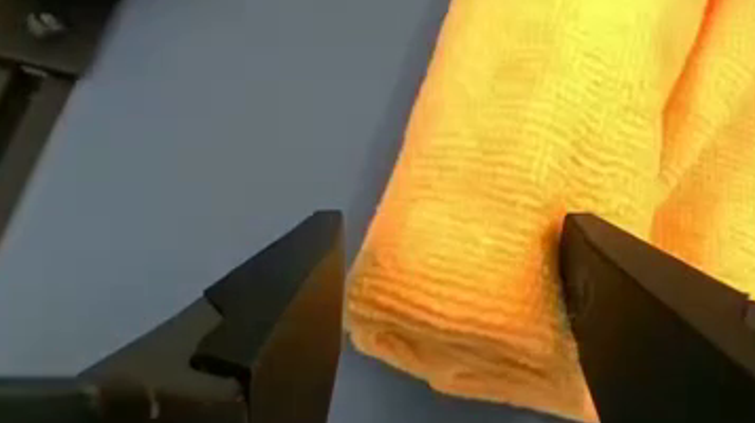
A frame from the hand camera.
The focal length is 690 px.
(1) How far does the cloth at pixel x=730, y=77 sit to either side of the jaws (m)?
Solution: 0.066 metres right
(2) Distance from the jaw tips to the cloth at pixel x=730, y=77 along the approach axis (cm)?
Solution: around 5.0 centimetres
